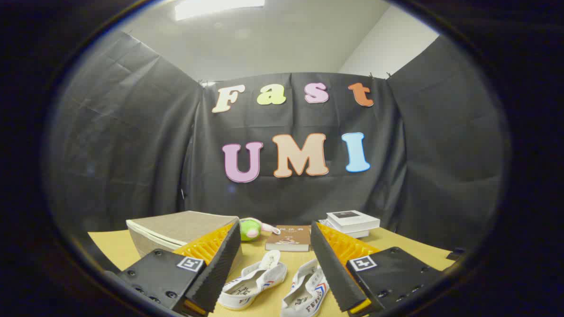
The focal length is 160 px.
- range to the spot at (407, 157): 785 millimetres
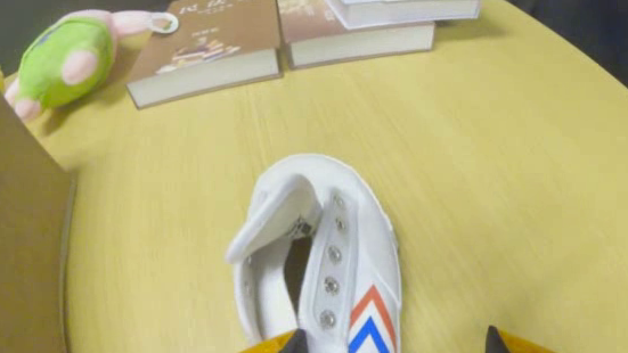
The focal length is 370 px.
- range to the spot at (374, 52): 375 millimetres
